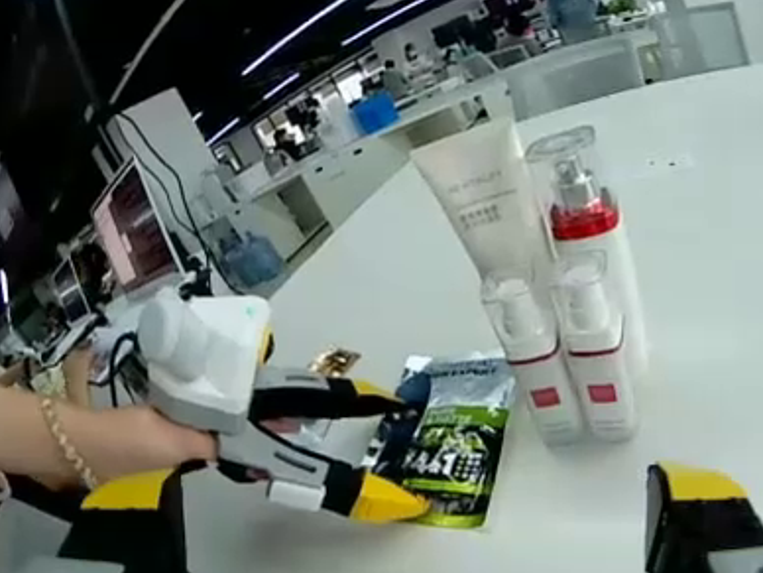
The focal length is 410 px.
width of the white tube at 476,174, in cm? Answer in JSON.
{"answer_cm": 4.9}
How distant is the white tube at 476,174 from the bottle at 588,316, in cm? Answer in JSON.
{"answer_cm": 9.4}
Looking at this photo, what's the depth of the bottle at 588,316, in cm? Answer in JSON.
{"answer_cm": 17.6}
How far away from the viewer does the white tube at 476,174 sit, in cm? Answer in JSON.
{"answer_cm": 21.2}
